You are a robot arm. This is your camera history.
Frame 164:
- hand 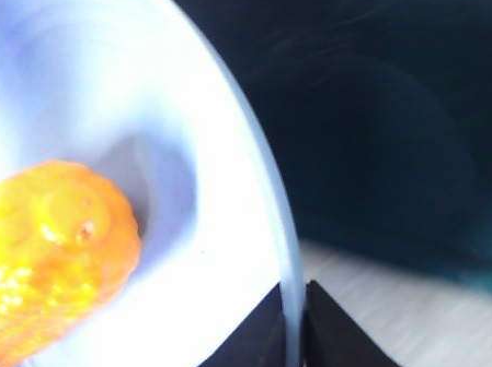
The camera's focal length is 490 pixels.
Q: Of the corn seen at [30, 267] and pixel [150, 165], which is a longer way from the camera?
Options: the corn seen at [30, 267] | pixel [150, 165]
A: pixel [150, 165]
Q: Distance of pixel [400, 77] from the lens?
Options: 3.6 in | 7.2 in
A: 7.2 in
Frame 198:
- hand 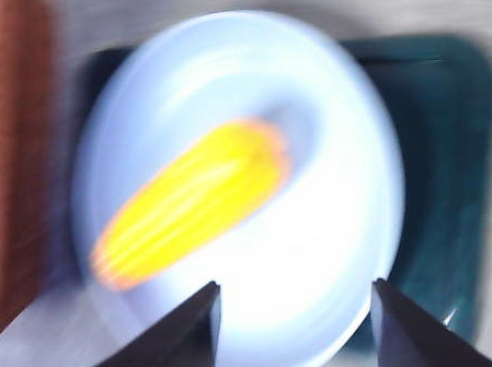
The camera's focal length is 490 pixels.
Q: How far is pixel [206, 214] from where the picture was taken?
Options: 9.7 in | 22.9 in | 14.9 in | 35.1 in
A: 9.7 in
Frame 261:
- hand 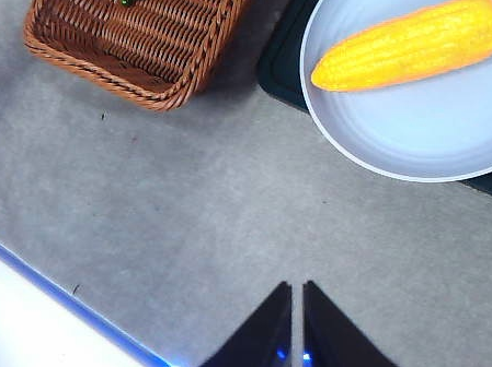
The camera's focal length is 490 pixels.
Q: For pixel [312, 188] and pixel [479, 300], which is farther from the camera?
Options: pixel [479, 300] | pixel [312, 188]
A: pixel [312, 188]
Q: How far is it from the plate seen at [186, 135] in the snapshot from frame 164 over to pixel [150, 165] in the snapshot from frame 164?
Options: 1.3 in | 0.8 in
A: 0.8 in
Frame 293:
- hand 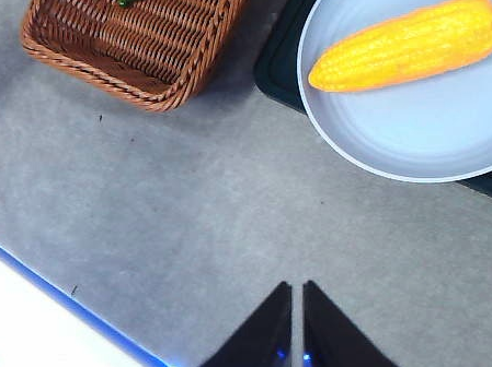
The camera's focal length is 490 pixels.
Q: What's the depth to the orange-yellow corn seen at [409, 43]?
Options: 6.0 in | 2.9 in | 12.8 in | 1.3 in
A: 12.8 in
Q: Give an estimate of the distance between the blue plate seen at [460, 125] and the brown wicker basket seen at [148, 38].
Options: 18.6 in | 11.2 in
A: 11.2 in
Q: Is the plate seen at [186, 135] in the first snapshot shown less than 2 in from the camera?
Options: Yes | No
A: No
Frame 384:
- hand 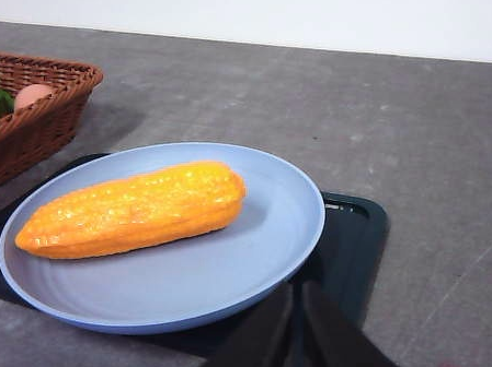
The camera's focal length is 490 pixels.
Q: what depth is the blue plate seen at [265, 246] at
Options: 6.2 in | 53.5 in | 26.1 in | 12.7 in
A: 12.7 in
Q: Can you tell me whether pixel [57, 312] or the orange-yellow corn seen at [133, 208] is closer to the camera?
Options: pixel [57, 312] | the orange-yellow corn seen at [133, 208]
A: pixel [57, 312]
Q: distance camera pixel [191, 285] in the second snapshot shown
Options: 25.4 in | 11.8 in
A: 11.8 in
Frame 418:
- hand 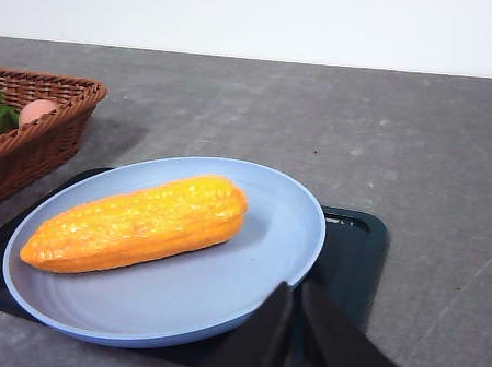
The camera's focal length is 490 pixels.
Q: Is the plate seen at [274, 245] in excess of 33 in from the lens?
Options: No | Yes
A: No
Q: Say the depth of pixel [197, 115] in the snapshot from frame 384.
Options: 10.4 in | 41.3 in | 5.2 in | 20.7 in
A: 20.7 in
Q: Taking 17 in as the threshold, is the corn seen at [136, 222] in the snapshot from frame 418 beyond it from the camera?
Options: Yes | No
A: No
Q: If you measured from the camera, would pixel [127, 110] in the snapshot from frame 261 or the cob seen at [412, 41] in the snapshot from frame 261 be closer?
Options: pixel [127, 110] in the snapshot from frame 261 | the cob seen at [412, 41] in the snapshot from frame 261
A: the cob seen at [412, 41] in the snapshot from frame 261
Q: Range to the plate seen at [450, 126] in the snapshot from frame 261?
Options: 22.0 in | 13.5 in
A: 13.5 in
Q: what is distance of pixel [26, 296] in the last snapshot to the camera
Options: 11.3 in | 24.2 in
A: 11.3 in
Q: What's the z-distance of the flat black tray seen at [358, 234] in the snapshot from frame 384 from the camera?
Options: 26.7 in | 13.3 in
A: 13.3 in
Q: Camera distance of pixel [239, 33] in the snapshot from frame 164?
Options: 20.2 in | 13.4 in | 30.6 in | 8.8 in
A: 8.8 in
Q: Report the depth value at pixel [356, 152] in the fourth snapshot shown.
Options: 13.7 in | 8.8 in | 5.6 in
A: 13.7 in
